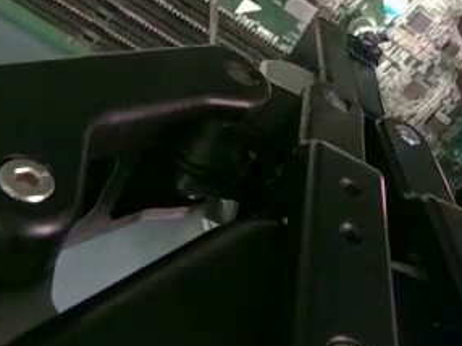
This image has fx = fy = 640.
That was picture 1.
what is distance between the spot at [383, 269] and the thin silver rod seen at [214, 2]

14.9 centimeters

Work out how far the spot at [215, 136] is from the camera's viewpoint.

10.7 centimeters

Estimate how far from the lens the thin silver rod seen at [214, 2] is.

21.1 centimeters

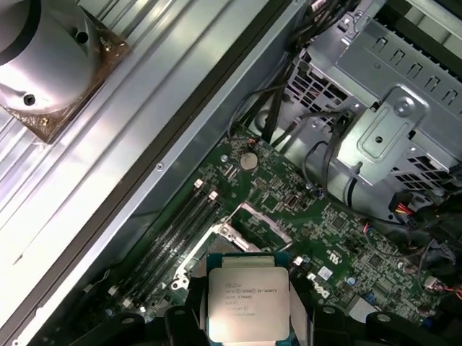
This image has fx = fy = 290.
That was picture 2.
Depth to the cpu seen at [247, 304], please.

14.4 centimeters

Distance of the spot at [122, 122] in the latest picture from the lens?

35.6 centimeters

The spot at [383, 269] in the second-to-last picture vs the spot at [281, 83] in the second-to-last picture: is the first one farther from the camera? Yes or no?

no

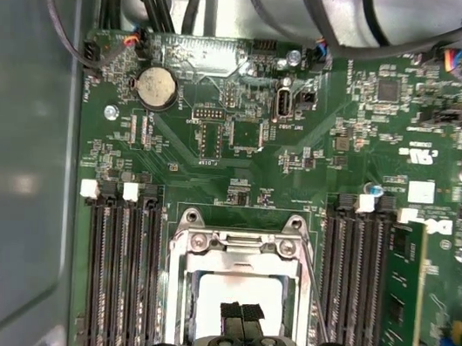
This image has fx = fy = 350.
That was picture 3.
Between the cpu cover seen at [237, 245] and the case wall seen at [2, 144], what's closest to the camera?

the case wall

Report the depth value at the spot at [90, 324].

17.9 centimeters

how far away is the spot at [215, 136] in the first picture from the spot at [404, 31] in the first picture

12.7 centimeters

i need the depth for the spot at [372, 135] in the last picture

18.7 centimeters

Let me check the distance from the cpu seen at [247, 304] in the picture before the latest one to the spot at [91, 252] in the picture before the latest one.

10.0 centimeters

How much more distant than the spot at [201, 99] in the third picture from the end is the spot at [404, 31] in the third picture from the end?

11.0 centimeters

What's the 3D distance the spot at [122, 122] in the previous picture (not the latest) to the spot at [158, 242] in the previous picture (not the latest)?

15.7 centimeters

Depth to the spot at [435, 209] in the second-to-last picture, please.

24.2 centimeters

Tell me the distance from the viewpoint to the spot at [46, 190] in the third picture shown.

15.6 centimeters

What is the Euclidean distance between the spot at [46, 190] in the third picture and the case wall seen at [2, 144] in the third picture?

4.0 centimeters

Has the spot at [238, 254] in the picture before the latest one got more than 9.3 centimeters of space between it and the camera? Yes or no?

yes

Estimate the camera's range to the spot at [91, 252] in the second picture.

17.4 centimeters

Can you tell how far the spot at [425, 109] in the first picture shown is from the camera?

22.7 centimeters

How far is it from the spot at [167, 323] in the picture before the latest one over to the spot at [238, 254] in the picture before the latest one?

6.0 centimeters

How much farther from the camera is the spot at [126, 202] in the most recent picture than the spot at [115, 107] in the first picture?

8.2 centimeters

